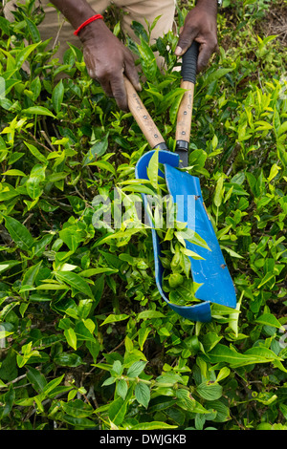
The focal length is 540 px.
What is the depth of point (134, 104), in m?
1.06
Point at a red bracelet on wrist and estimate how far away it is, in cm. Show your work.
Location: (87, 23)
Edge pixels: (74, 32), (100, 14)
Span in pixels = √((100 - 74)² + (32 - 14)²) = 32 px
Physical span ≈ 6.5 cm
Distance = focal length · physical span / span in pixels = 540 · 6.5 / 32 = 109.7 cm
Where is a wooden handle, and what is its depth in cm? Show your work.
Location: (143, 117)
Edge pixels: (124, 76), (157, 144)
Span in pixels = √((157 - 124)² + (144 - 76)²) = 76 px
Physical span ≈ 14.5 cm
Distance = focal length · physical span / span in pixels = 540 · 14.5 / 76 = 103.0 cm
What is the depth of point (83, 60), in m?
1.11
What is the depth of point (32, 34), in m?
1.07
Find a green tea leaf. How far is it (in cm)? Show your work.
Location: (19, 233)
Edge pixels: (6, 217), (30, 249)
Span in pixels = √((30 - 6)² + (249 - 217)²) = 40 px
Physical span ≈ 6.9 cm
Distance = focal length · physical span / span in pixels = 540 · 6.9 / 40 = 93.2 cm
